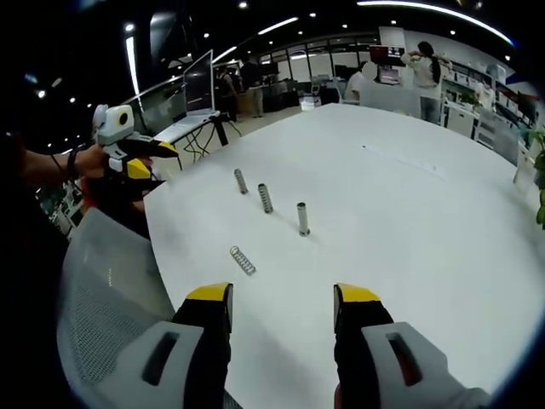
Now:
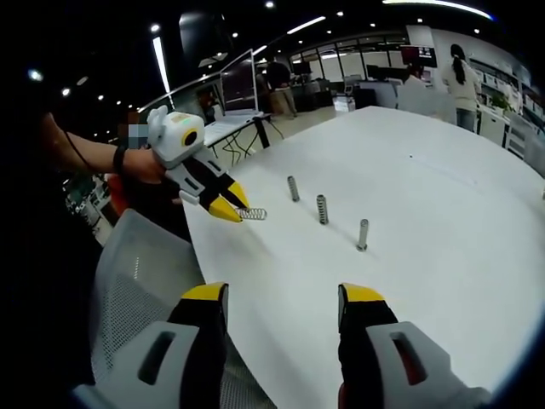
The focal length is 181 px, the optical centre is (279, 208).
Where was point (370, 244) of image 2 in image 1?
[314, 230]
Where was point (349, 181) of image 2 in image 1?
[298, 173]
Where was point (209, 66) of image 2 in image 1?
[179, 67]
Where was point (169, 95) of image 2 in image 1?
[138, 97]
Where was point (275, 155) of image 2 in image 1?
[230, 152]
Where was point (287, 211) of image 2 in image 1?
[236, 204]
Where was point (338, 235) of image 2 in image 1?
[282, 222]
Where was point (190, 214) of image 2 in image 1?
[149, 212]
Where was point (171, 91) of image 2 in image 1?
[140, 93]
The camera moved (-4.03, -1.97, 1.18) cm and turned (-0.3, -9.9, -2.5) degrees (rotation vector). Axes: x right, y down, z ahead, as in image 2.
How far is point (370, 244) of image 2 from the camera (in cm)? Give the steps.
In image 1: (314, 230)
Lens distortion: too large to triangulate
Estimated depth ≈ 25.1 cm
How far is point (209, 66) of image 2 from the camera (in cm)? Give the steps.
In image 1: (179, 67)
Lens distortion: too large to triangulate
Estimated depth ≈ 405.9 cm
